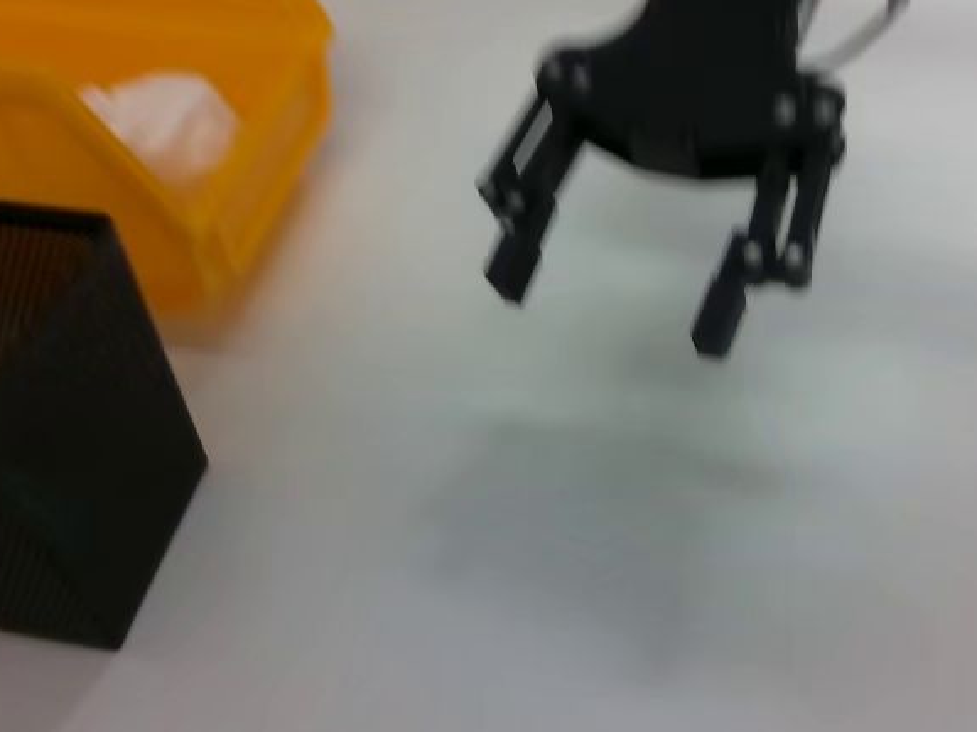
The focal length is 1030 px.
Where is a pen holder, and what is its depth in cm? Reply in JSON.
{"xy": [49, 451], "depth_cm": 25.2}
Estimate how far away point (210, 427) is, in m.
0.361
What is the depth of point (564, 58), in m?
0.276
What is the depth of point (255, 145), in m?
0.378
